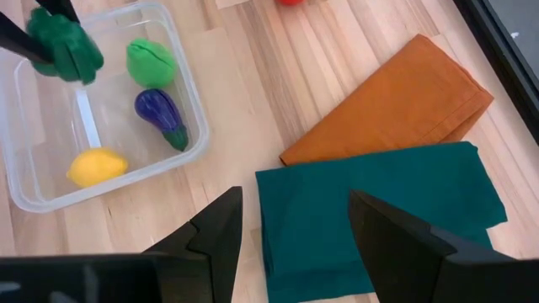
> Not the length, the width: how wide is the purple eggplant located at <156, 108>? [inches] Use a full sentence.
The real width of the purple eggplant located at <156, 108> is roughly 1.1 inches.
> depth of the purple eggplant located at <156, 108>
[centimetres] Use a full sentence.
From the lens, the purple eggplant located at <156, 108> is about 27.6 centimetres away.
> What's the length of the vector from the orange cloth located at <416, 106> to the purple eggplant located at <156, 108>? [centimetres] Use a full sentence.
The estimated distance from the purple eggplant located at <156, 108> to the orange cloth located at <416, 106> is 28.4 centimetres.
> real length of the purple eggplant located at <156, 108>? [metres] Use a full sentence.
The estimated length of the purple eggplant located at <156, 108> is 0.064 metres.
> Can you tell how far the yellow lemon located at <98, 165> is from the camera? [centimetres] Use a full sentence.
Along the camera's viewing axis, the yellow lemon located at <98, 165> is 25.5 centimetres out.
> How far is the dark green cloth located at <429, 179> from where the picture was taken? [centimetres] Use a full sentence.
The dark green cloth located at <429, 179> is at a depth of 28.1 centimetres.
